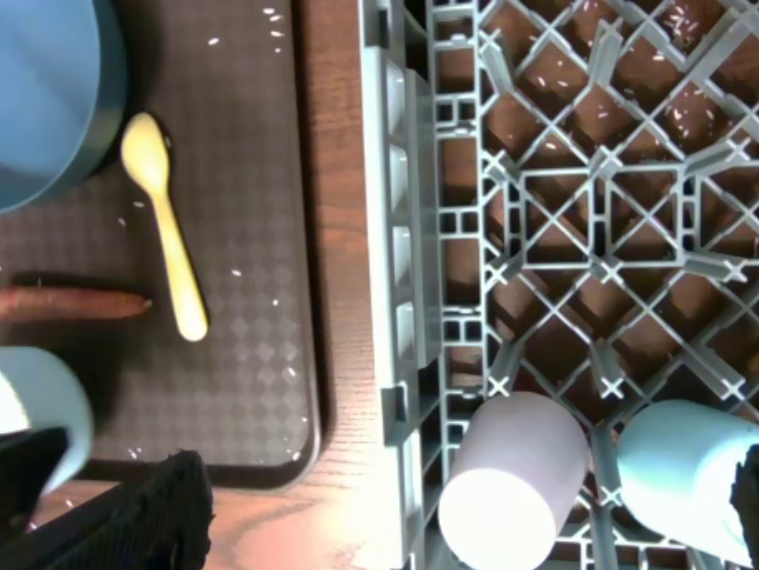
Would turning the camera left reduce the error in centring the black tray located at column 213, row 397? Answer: yes
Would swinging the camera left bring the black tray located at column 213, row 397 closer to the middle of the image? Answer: yes
